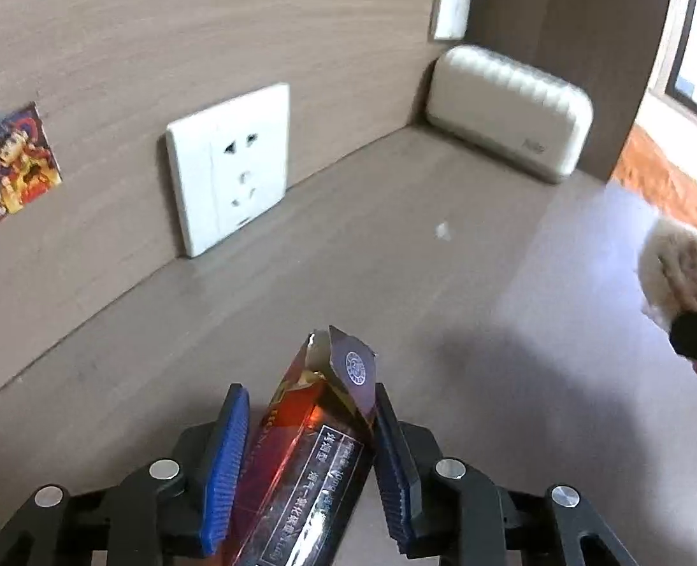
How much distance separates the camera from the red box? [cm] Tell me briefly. About 8.1cm from the camera.
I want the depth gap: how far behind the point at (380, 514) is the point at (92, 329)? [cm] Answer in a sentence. The point at (92, 329) is 4.0cm farther back.
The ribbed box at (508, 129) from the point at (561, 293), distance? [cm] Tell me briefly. Just about 19.1cm.
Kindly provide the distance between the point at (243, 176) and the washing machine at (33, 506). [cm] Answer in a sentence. This photo doesn't show any washing machine.
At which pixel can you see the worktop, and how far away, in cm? (461, 323), 21.5cm
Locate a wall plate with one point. (451, 2)
